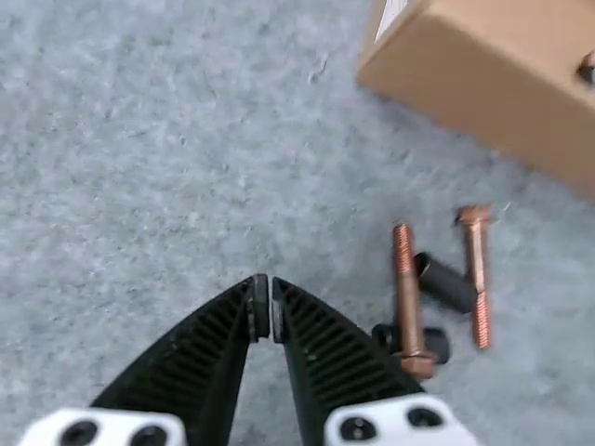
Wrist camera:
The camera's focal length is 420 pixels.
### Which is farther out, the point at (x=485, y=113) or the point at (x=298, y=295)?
the point at (x=485, y=113)

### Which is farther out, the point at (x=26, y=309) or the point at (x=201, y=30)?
the point at (x=201, y=30)

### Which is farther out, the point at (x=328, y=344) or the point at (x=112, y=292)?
the point at (x=112, y=292)

